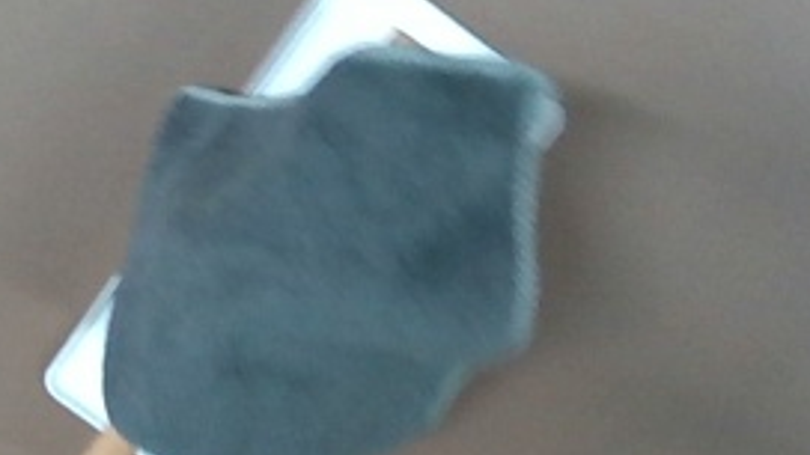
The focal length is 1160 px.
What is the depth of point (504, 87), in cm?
34.3
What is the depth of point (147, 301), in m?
0.375
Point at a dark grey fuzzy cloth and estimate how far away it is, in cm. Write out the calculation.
Pixel: (335, 239)
Opposite edges: (131, 247), (533, 298)
Size in the image = sqrt((533 - 131)^2 + (298 - 247)^2) = 405 px
Real size: about 13.1 cm
Depth = focal length * real size / size in the image = 1160 * 13.1 / 405 = 37.5 cm
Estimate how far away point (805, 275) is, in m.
0.471
